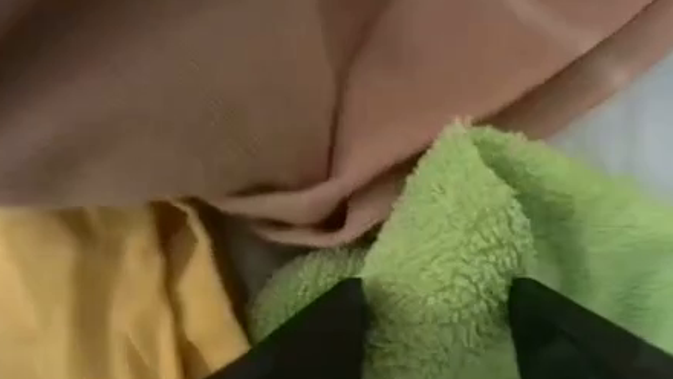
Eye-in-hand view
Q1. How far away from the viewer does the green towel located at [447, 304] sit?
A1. 9.1 cm

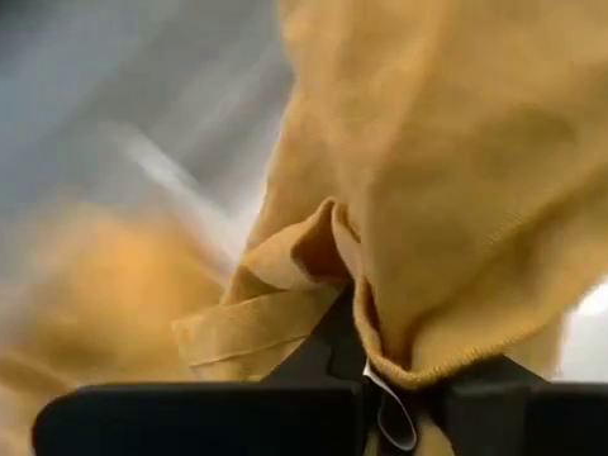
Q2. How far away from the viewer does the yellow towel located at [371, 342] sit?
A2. 7.2 cm

